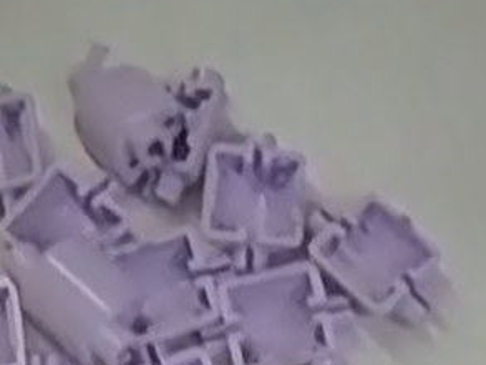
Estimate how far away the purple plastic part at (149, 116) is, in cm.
26.6
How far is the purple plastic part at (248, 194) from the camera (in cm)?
26.2
